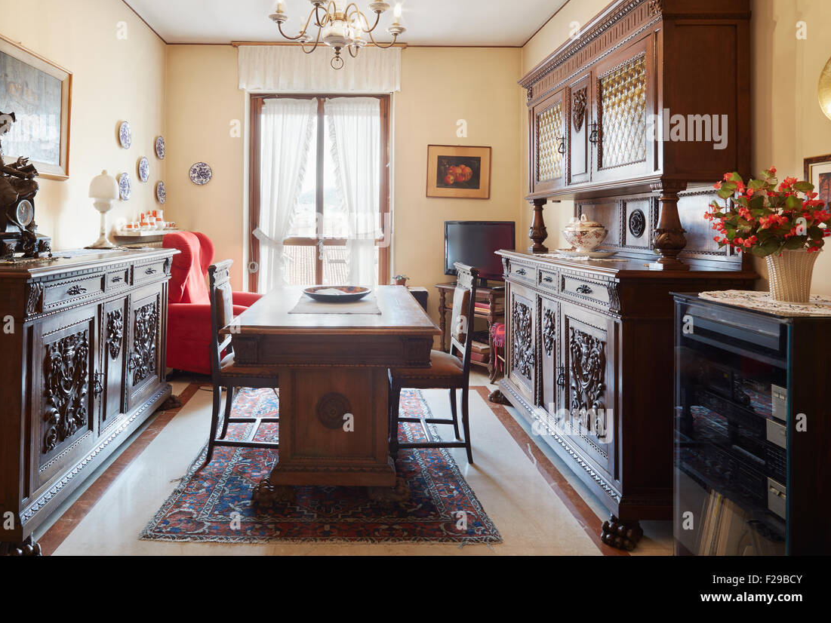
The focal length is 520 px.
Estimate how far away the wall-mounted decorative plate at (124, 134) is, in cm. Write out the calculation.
Edges: (124, 120), (124, 149)
Actual size ≈ 24.9 cm
Size in the image = 149 - 120 = 29 px
Distance from the camera = focal length × actual size / size in the image = 520 × 24.9 / 29 = 446.5 cm
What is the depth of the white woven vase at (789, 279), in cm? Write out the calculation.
Edges: (764, 258), (817, 258)
Actual size ≈ 17.3 cm
Size in the image = 817 - 764 = 53 px
Distance from the camera = focal length × actual size / size in the image = 520 × 17.3 / 53 = 169.7 cm
